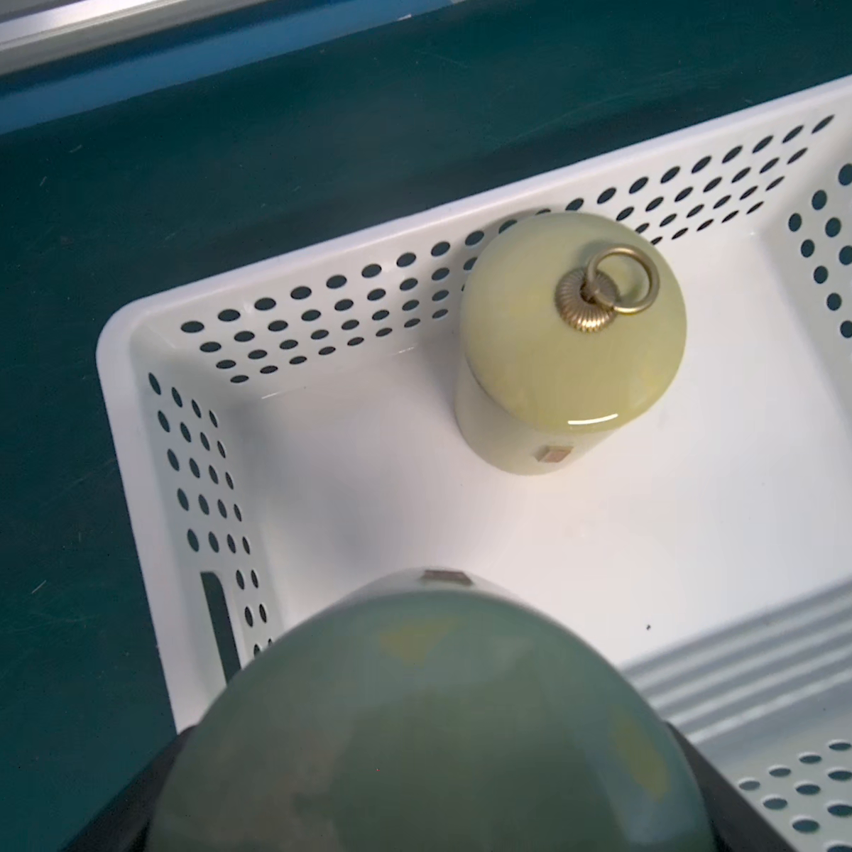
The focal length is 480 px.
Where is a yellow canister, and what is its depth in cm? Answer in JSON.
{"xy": [570, 346], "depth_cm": 16.0}
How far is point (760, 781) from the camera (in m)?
0.20
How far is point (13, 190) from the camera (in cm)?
27.1
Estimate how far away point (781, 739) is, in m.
0.22
